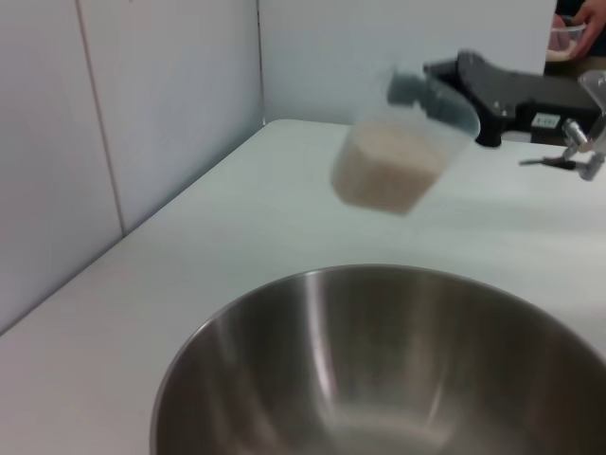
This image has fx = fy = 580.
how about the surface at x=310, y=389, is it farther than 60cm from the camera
No
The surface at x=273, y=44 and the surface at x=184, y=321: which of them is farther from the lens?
The surface at x=273, y=44
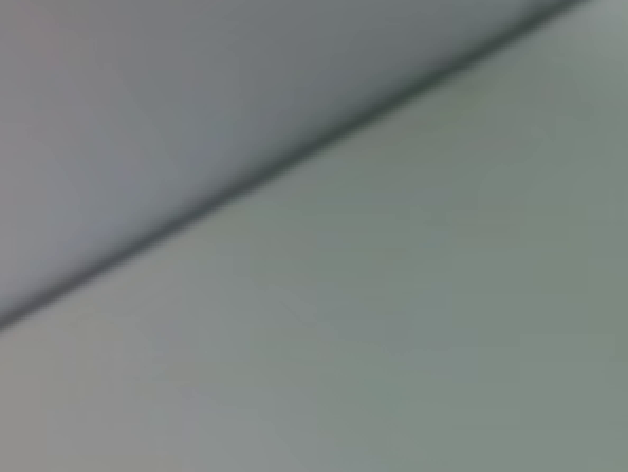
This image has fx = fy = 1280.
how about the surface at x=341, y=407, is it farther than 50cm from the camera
No
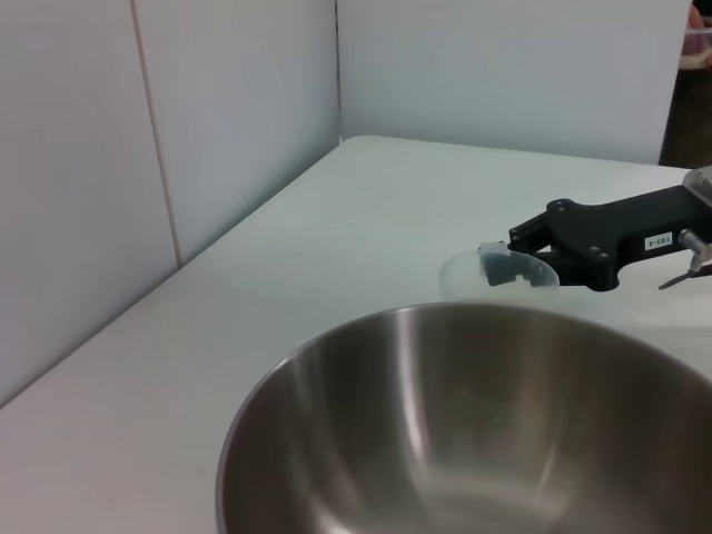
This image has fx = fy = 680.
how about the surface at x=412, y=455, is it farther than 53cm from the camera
No
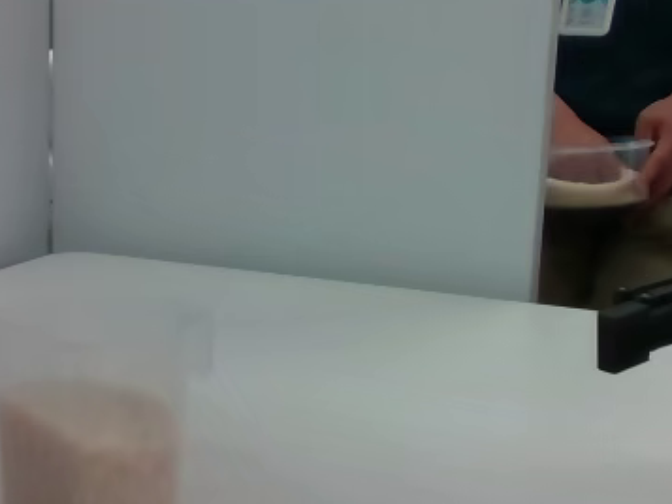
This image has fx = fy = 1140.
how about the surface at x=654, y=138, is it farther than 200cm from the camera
No
